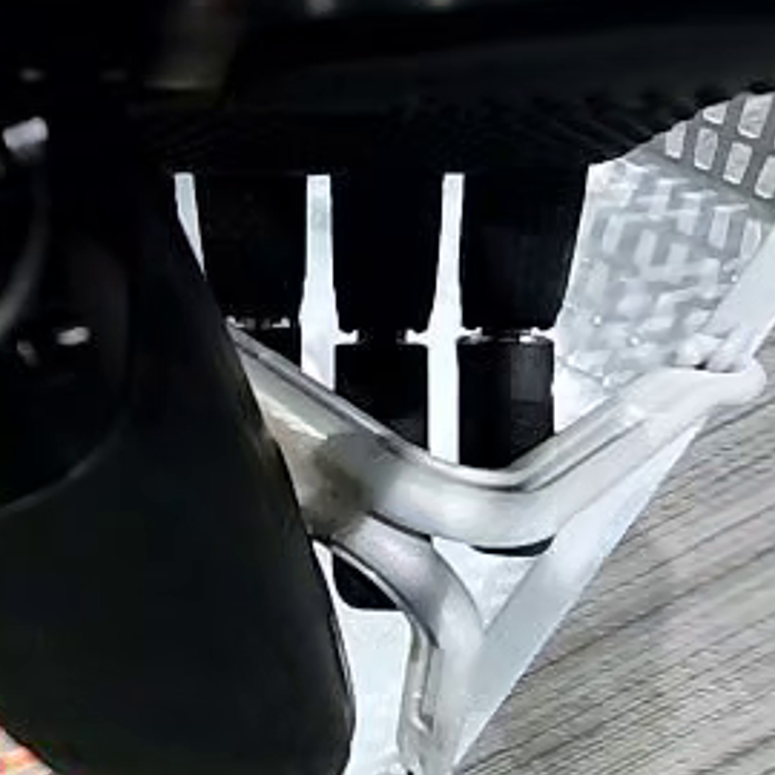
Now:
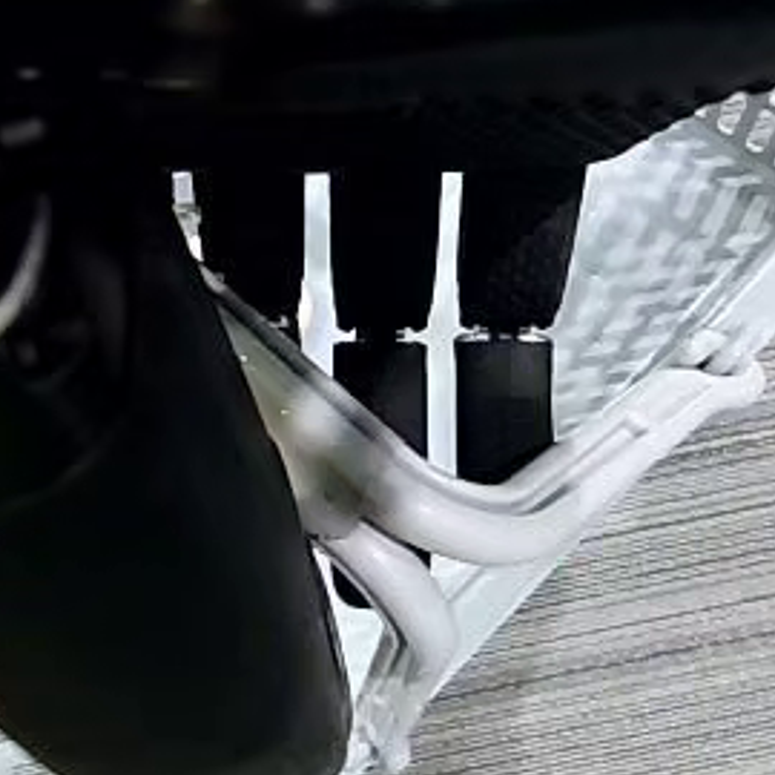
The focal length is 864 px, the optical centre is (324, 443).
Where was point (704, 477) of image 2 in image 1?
hidden
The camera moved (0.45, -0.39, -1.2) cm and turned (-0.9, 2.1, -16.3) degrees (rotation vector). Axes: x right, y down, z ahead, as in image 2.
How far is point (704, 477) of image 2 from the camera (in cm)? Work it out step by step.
Same point in image 1: hidden, so can't triangulate
Depth ~ 64.3 cm
